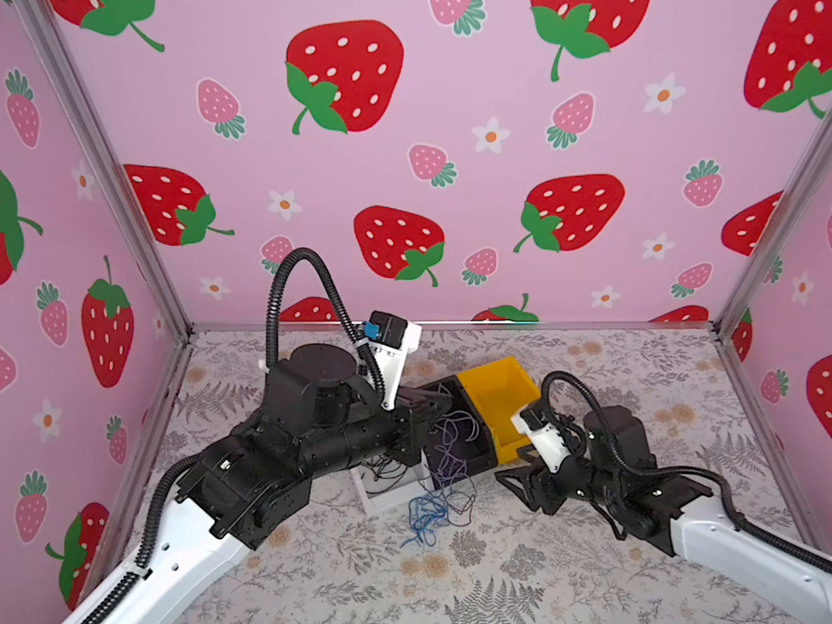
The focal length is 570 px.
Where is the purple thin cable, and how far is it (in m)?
(430, 428), 0.616 m
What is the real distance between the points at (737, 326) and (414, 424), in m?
0.991
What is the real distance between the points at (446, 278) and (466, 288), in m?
0.047
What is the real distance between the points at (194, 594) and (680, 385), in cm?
99.5
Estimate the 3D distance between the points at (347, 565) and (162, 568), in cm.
51.0
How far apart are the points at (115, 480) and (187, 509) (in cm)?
69.1
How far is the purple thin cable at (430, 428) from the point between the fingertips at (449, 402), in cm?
4.6
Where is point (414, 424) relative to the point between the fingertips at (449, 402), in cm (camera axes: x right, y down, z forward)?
-3.8, 1.7, -9.8
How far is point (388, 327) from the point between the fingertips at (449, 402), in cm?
13.9
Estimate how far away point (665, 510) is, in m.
0.607
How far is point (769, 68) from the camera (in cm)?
87.2
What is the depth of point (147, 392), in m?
1.161
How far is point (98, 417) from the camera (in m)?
0.986
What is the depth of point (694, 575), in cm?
89.3
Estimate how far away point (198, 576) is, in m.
0.430
